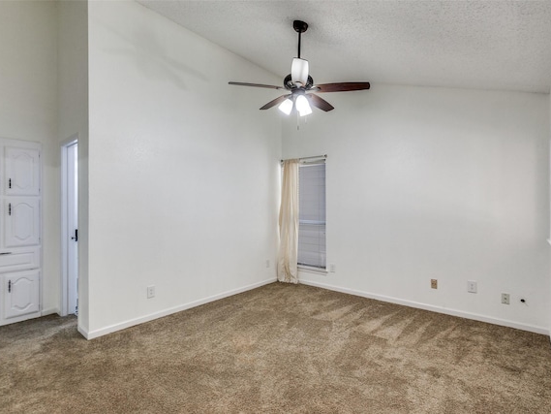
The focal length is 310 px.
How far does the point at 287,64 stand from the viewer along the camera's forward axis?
4.18 meters

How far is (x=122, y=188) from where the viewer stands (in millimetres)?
3088

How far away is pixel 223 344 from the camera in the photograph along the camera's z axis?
275cm

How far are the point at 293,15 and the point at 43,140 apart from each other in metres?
3.04

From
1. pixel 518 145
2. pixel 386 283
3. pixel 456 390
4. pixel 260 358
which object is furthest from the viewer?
pixel 386 283

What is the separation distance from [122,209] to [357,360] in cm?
258

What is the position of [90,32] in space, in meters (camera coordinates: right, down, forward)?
(-1.71, -1.62, 2.87)

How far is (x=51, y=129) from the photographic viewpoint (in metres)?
3.54

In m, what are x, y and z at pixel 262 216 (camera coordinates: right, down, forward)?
(-0.19, 0.15, 4.68)

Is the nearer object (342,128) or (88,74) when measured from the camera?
(88,74)

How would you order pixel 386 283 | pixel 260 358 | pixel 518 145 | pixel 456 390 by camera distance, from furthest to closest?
pixel 386 283, pixel 518 145, pixel 260 358, pixel 456 390

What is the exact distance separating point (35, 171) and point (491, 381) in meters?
4.71

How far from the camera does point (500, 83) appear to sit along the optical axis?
2875 millimetres

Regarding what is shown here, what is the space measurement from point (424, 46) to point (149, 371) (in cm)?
338

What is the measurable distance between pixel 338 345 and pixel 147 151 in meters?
2.72

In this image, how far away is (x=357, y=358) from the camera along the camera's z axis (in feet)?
8.17

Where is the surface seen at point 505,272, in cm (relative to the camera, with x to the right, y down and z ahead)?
(237, 68, 310)

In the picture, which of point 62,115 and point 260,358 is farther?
point 62,115

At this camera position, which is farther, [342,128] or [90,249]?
[342,128]

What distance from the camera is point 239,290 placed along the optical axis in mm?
4277

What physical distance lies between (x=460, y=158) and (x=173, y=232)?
3.32 metres

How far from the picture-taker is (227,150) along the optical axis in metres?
4.14

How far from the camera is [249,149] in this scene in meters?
4.46
